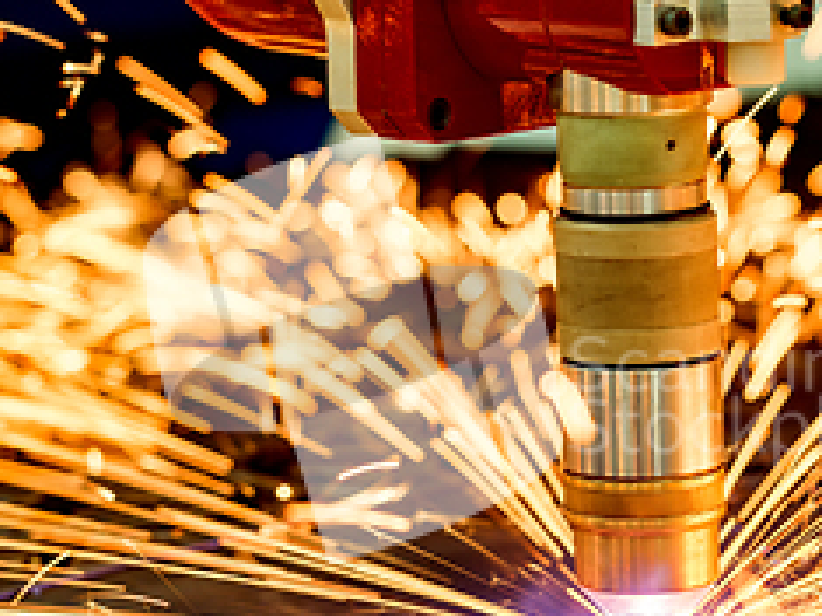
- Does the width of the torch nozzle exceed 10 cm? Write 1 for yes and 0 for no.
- 0
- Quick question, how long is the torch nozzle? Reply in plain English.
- It's 17.7 cm long.
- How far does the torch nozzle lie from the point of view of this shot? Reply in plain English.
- That's 102.6 cm.
